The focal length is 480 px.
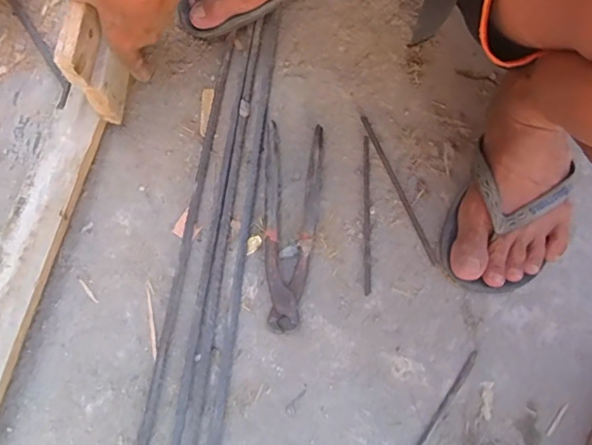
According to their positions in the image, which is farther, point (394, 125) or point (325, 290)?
point (394, 125)

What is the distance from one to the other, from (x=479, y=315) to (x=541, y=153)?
0.540 ft

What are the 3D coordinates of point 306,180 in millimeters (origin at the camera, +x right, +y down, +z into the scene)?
(11, -44, 505)

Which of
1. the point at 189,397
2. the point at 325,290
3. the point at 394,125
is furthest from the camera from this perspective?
the point at 394,125

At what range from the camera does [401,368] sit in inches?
17.69

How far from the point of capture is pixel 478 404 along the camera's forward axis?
0.447 m

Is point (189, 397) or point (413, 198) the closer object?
point (189, 397)

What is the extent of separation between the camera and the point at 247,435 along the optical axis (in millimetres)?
427

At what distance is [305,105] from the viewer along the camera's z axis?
54.1 centimetres

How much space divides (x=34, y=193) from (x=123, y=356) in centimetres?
17.9

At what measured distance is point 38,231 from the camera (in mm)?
452

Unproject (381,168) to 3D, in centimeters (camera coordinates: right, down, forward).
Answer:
(9.2, -5.8, 52.1)

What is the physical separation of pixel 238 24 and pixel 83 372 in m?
0.405

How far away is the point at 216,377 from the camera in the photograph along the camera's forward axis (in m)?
0.437

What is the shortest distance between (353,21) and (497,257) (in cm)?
32.2

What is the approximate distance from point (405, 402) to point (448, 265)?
0.453ft

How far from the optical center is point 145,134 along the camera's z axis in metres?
0.527

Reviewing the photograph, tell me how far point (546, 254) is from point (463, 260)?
0.086 m

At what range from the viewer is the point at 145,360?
1.468 ft

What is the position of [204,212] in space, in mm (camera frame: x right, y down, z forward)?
(-93, -10, 493)

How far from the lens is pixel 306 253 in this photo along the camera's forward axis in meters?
0.475

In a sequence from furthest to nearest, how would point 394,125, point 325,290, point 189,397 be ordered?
1. point 394,125
2. point 325,290
3. point 189,397
